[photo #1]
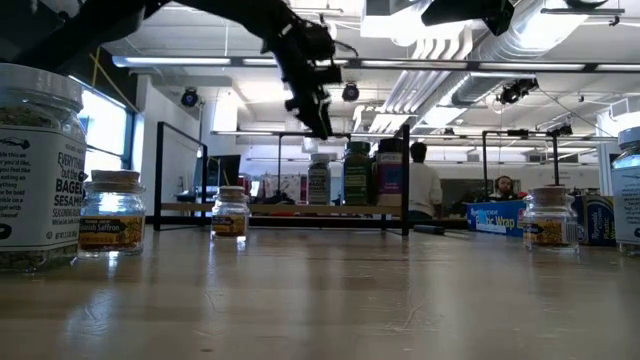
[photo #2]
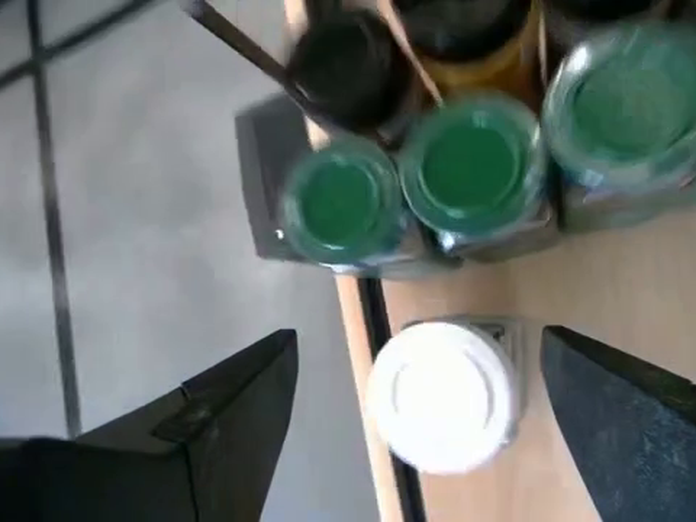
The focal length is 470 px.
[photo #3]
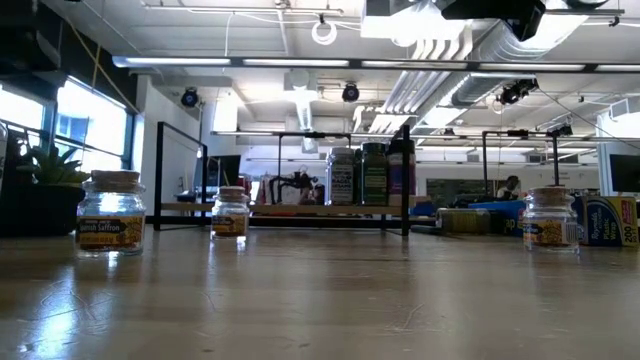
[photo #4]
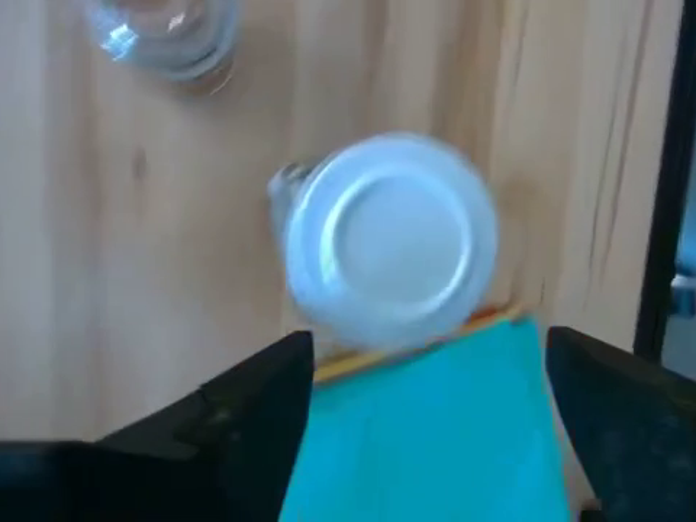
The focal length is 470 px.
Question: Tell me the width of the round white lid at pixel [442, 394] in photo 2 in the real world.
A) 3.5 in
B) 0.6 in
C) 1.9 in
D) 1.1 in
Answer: C

